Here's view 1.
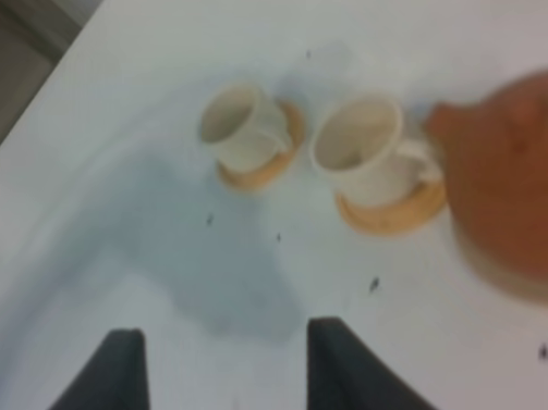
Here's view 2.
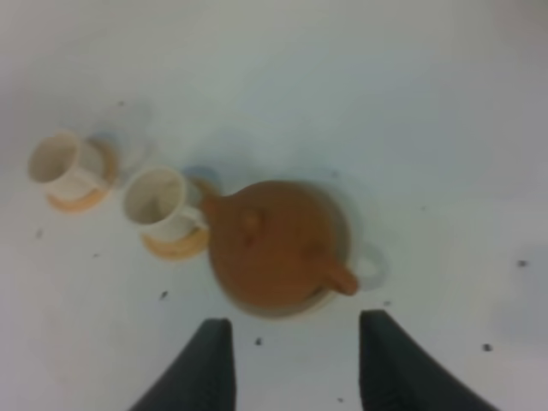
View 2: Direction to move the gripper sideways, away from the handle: right.
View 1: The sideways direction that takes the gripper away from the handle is left.
